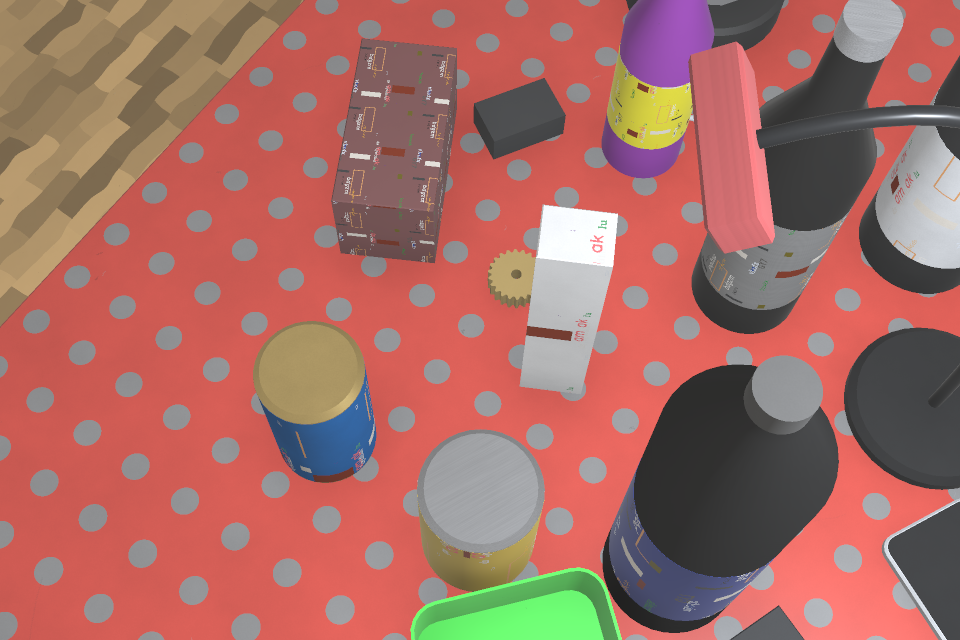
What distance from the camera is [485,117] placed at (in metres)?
0.907

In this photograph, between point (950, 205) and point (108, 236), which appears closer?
point (950, 205)

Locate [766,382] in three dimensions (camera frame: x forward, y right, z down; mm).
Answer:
(511, 121, 26)

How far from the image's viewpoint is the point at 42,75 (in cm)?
178.7

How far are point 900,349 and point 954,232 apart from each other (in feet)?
0.297

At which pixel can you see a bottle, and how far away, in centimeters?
(804,179), 68.7 centimeters

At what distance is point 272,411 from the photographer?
70.6cm

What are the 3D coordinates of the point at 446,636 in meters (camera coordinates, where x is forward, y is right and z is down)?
(0.767, -0.021, 0.200)

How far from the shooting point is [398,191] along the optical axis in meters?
0.819

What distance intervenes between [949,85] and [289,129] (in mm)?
472

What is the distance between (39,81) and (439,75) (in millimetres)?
1125

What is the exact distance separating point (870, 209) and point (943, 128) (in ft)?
0.448

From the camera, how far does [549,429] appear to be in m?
0.830

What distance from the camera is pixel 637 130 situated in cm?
86.2

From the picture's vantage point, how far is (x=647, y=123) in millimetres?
851

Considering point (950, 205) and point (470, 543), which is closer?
point (470, 543)

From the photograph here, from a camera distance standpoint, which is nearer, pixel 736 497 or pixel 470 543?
pixel 736 497

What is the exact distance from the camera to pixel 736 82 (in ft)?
1.747
